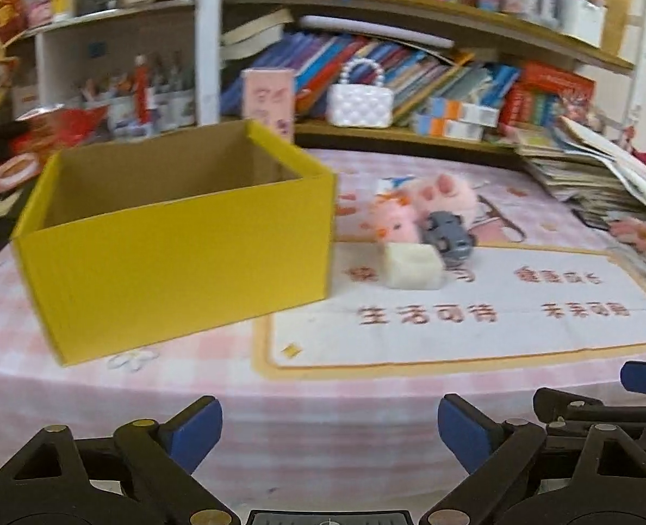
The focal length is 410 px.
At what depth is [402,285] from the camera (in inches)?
15.15

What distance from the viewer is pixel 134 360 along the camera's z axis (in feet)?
0.932

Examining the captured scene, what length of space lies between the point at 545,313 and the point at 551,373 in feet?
0.299

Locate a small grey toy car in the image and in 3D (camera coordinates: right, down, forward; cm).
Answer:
(448, 235), at (13.0, -2.9, 40.8)

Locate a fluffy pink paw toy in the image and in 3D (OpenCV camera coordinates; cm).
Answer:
(440, 195), at (13.6, -8.0, 45.8)

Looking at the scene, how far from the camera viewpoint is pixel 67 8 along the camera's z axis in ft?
2.040

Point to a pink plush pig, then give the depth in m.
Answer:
(391, 219), 0.421 m

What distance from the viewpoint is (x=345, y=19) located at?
693mm

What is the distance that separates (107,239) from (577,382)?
1.259ft

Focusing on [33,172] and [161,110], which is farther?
[161,110]

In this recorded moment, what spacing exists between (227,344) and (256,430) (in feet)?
0.235

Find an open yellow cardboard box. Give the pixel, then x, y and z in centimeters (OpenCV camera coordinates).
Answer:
[177, 249], at (-10.1, -1.0, 27.1)

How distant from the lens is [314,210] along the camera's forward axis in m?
0.310

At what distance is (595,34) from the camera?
2.071ft

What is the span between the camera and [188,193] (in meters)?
0.465

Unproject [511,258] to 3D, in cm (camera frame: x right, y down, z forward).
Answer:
(23.0, -0.8, 46.2)

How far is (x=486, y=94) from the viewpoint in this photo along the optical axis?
0.803 metres

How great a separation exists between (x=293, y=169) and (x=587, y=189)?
0.591 meters

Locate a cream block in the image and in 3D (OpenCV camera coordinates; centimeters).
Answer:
(412, 265), at (8.4, 0.2, 37.7)

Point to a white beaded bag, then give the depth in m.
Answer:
(359, 99), 0.747 m

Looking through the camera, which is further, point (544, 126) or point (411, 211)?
point (544, 126)

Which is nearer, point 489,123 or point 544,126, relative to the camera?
point 489,123

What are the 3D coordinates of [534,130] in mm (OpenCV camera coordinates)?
(446, -292, 755)
